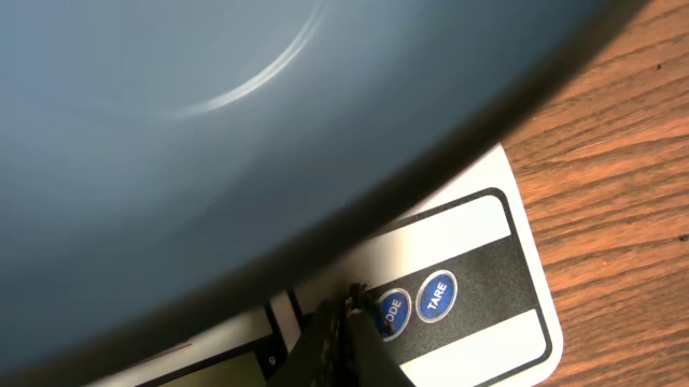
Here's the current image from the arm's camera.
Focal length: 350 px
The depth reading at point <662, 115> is 0.13 m.
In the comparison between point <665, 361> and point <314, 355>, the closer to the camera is point <314, 355>.
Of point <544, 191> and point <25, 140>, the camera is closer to point <25, 140>.
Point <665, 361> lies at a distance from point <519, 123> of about 0.10 m.
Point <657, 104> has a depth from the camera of 0.13 m.
